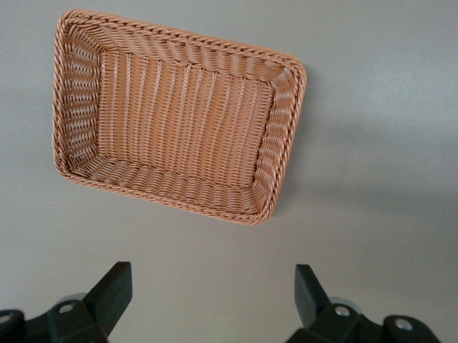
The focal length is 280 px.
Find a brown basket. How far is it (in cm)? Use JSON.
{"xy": [283, 136], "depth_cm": 37.9}
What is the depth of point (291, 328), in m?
0.542
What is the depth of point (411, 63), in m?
0.400
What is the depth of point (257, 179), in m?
0.447
